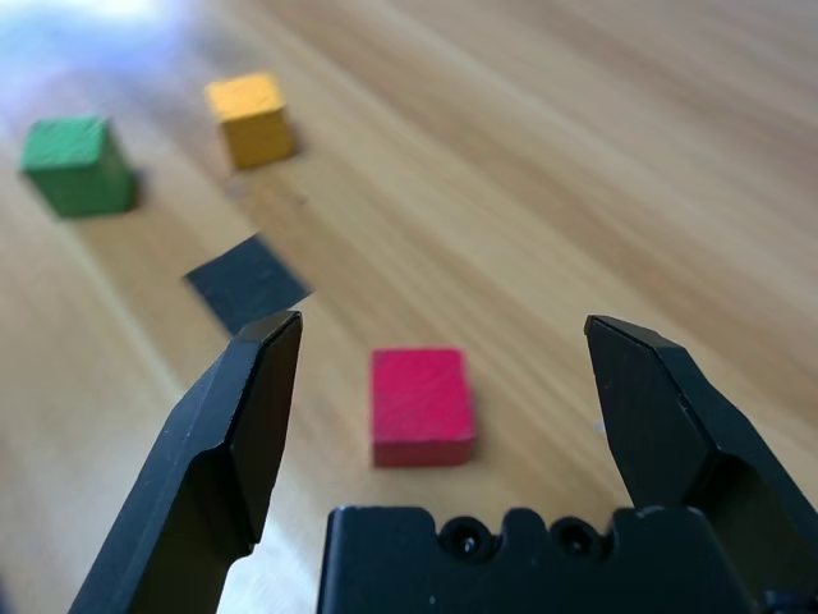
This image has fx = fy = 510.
Does the width of the red block exceed 17 millimeters? Return a boolean.
Answer:
true
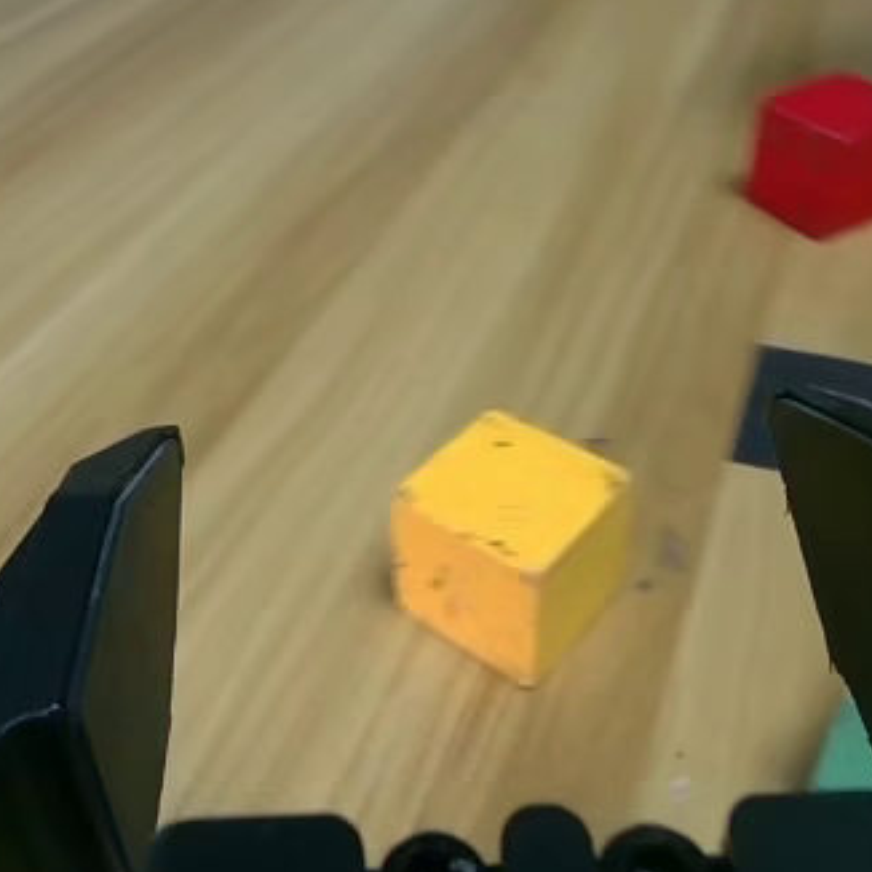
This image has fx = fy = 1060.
Does the width of the yellow block exceed 100 millimeters? Return a boolean.
Answer:
false
